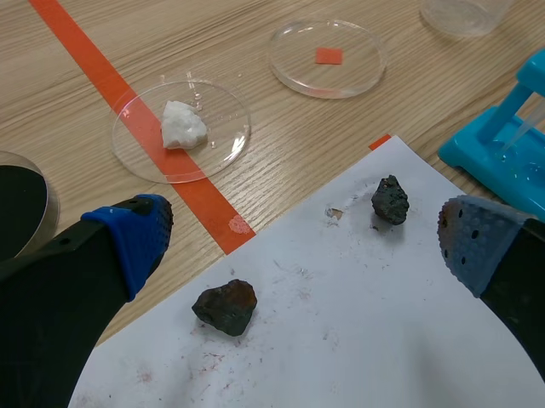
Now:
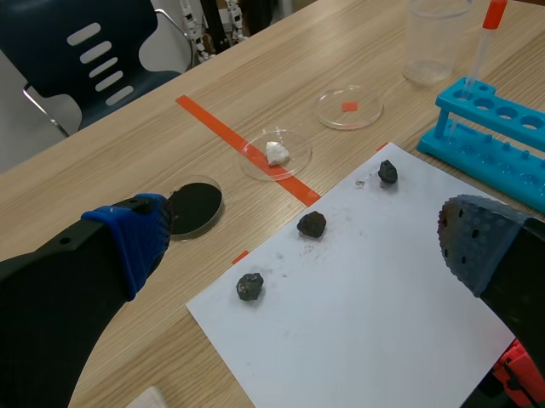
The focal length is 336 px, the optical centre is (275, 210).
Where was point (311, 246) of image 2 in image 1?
[218, 354]
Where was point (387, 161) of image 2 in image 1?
[392, 180]
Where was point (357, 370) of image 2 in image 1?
out of view
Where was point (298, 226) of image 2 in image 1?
[196, 309]
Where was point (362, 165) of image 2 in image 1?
[342, 174]
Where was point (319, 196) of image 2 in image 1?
[252, 232]
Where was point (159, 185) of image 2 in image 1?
out of view
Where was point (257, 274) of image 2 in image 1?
out of view
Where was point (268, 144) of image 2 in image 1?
[169, 106]
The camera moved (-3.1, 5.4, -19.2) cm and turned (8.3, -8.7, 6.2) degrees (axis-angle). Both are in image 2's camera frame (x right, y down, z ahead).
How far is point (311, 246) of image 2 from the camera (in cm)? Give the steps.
Match in image 1: (218, 354)
Lens distortion: small
With the camera's turn undone = (218, 354) rotated by (-8.3, 8.7, -6.2) degrees = (287, 417)
Disparity in y = 417 - 246 = 171 px
Pixels from centre = 417 - 210 = 207 px
Depth = (focal length × move down - pixels from centre × move ahead) / disparity = (336 × 5.4 - 207 × (-19.2)) / 171 = (1814.4 - (-3974.4)) / 171 = 5788.8 / 171 = 33.9 cm
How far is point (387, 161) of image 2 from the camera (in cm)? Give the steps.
Match in image 1: (392, 180)
Lens distortion: small
With the camera's turn undone = (392, 180) rotated by (-8.3, 8.7, -6.2) degrees = (450, 212)
Disparity in x = 450 - 387 = 63 px
Pixels from centre = 450 - 275 = 175 px
Depth = (focal length × move right - pixels from centre × move ahead) / disparity = (336 × (-3.1) - 175 × (-19.2)) / 63 = (-1041.6 - (-3360)) / 63 = 2318.4 / 63 = 36.8 cm
